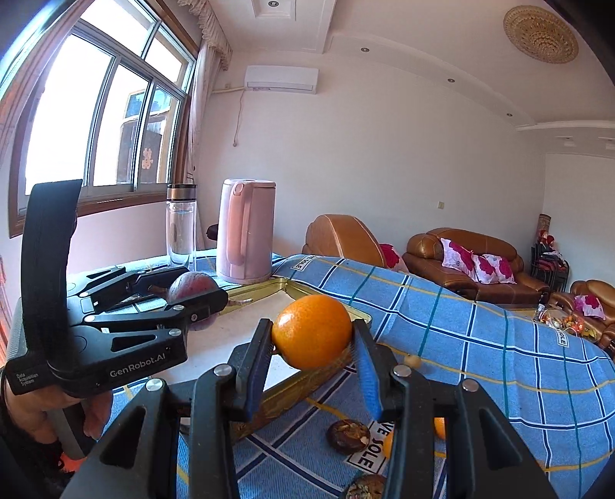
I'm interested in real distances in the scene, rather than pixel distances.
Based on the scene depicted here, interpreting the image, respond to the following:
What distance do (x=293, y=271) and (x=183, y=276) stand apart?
37.5 centimetres

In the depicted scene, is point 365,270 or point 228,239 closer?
point 228,239

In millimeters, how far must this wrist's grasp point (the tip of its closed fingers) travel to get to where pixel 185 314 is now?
80

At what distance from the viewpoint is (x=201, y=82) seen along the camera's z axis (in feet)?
5.143

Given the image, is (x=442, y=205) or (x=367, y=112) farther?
(x=442, y=205)

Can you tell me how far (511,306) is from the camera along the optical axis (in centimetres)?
184.7

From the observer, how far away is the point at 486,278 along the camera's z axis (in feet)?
6.526

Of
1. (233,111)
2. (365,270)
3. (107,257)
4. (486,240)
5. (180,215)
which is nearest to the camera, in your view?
(180,215)

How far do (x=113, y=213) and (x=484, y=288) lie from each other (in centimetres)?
314.8

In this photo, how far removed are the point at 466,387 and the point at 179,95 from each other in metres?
2.583

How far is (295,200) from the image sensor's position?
2512mm

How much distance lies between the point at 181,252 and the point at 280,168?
2.223 meters

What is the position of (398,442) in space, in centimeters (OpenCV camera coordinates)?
(2.3, 4.6, 4.5)

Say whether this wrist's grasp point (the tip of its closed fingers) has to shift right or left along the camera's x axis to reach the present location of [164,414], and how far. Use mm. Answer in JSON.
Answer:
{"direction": "left", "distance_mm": 46}

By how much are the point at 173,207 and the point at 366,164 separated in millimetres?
2436

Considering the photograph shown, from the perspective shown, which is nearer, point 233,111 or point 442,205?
point 233,111

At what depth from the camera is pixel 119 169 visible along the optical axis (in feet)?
3.896

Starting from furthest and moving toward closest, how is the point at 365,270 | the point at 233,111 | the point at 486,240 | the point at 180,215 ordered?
the point at 486,240
the point at 233,111
the point at 365,270
the point at 180,215

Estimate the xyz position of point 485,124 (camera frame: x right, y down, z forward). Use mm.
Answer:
(2539, -2025, 2246)

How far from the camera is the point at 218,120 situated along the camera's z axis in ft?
7.071

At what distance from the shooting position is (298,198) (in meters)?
2.505

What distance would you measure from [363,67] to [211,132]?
1949 millimetres

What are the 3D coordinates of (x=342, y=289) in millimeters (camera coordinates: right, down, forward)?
(65, 51, 467)

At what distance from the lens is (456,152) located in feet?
7.837

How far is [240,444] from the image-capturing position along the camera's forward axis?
161 millimetres

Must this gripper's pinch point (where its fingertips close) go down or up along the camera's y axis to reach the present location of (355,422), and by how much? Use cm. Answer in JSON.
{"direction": "down", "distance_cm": 11.0}

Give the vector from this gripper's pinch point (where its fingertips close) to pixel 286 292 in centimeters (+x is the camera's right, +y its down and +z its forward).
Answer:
(-4.5, 1.7, 31.4)
